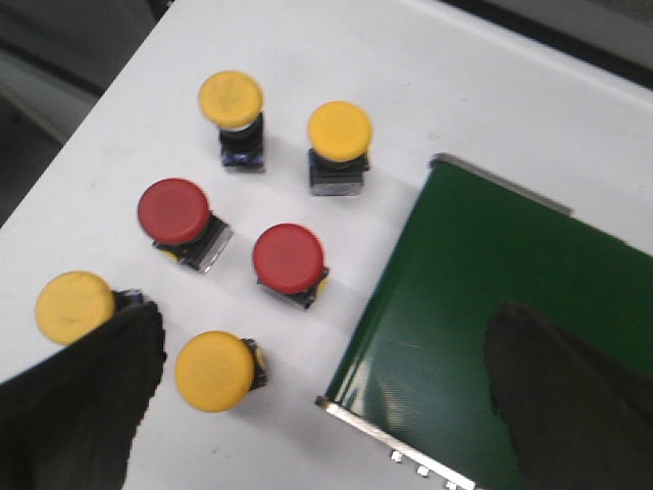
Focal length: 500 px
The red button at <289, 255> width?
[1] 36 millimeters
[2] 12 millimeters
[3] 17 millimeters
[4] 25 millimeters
[1] 36 millimeters
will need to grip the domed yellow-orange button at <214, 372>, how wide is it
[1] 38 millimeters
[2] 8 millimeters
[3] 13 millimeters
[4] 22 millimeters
[1] 38 millimeters
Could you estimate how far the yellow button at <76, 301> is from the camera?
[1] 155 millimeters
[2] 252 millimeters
[2] 252 millimeters
